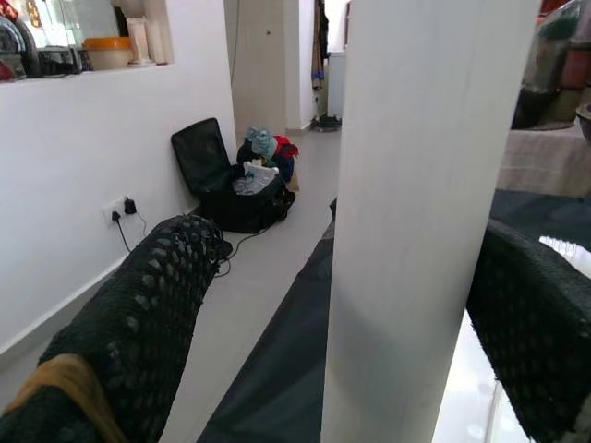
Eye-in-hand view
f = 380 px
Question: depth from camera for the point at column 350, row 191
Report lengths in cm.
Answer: 7.6 centimeters

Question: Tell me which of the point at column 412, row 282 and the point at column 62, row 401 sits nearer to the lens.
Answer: The point at column 62, row 401

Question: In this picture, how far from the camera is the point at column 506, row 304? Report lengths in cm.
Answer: 7.3 centimeters

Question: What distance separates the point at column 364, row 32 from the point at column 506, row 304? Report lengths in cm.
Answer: 5.8 centimeters

